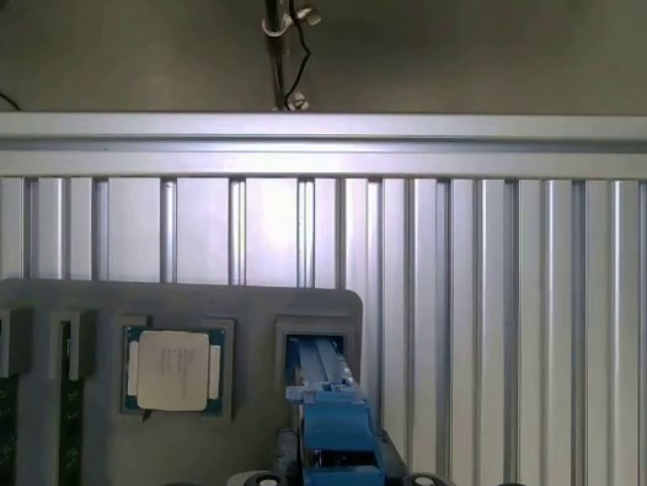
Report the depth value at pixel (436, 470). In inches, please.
Roughly 11.0 inches

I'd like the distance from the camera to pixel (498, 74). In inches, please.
Roughly 45.6 inches

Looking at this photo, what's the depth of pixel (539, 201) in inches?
Roughly 11.4 inches

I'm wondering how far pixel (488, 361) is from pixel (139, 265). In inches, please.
Roughly 8.2 inches

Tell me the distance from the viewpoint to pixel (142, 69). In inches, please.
Roughly 43.5 inches

